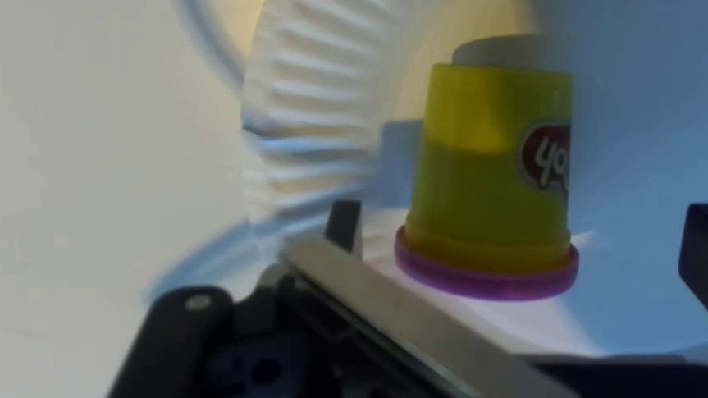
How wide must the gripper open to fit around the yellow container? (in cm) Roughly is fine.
4 centimetres.
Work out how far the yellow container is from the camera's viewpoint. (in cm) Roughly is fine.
14 centimetres.
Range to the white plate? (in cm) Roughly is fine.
17 centimetres.
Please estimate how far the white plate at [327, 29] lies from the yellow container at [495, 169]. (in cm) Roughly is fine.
6 centimetres.
